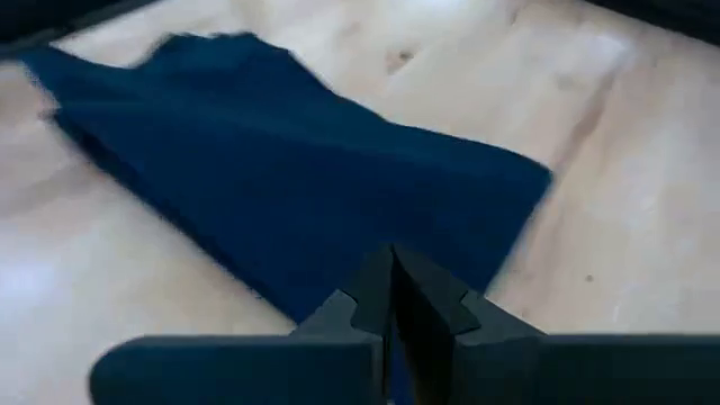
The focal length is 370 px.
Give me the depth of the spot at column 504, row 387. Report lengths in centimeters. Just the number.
4.4
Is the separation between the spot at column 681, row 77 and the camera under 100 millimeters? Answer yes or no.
No.
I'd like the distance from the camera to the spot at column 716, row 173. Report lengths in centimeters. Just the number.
23.3
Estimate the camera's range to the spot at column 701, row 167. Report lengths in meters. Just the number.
0.236
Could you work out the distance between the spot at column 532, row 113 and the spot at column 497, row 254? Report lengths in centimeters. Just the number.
13.0
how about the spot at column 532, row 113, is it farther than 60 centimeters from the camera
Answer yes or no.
No.
